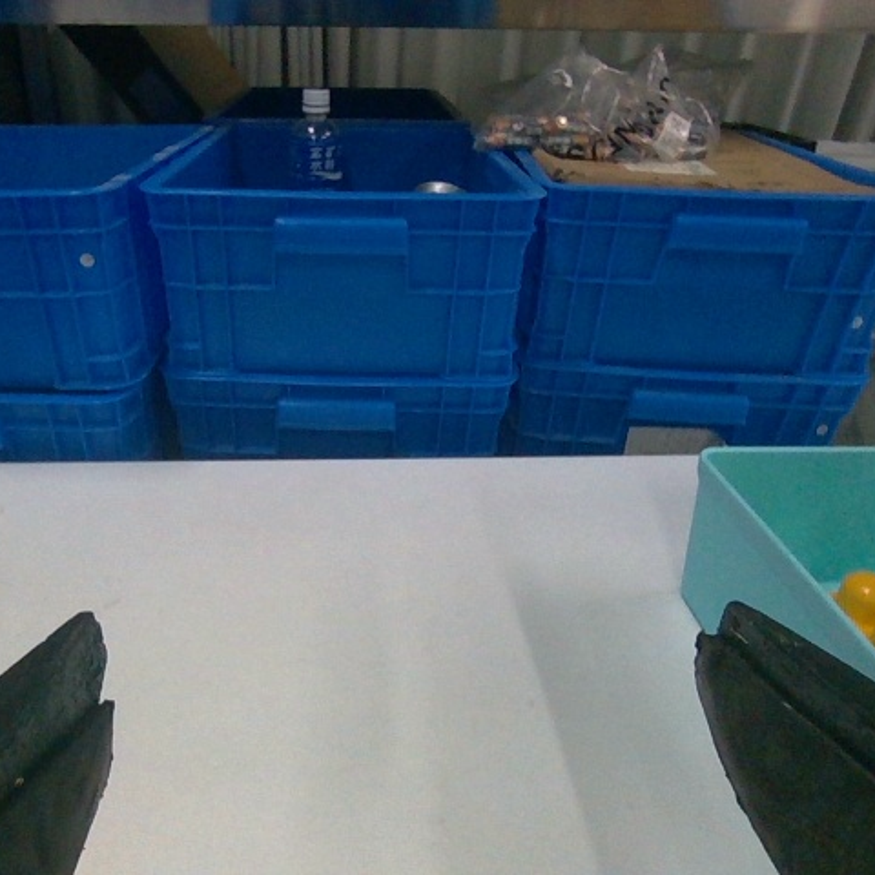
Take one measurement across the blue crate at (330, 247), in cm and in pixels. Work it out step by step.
Physical size ≈ 28.4 cm
Endpoints: (161, 243), (524, 252)
Apparent size = sqrt((524 - 161)^2 + (252 - 243)^2) = 363 px
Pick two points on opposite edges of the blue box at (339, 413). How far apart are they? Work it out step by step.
Physical size ≈ 29.0 cm
Endpoints: (175, 413), (504, 413)
Apparent size = 504 - 175 = 329 px
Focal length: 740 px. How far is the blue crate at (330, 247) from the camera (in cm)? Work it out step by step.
Depth = focal length * physical size / apparent size = 740 * 28.4 / 363 = 57.9 cm
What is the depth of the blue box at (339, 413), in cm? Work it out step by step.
Depth = focal length * physical size / apparent size = 740 * 29.0 / 329 = 65.2 cm
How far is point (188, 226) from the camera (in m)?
0.567
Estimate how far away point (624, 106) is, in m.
0.758
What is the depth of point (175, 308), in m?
0.606
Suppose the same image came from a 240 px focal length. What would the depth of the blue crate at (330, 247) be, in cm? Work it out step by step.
Depth = focal length * physical size / apparent size = 240 * 28.4 / 363 = 18.8 cm
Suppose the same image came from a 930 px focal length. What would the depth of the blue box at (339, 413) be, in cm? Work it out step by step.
Depth = focal length * physical size / apparent size = 930 * 29.0 / 329 = 82.0 cm
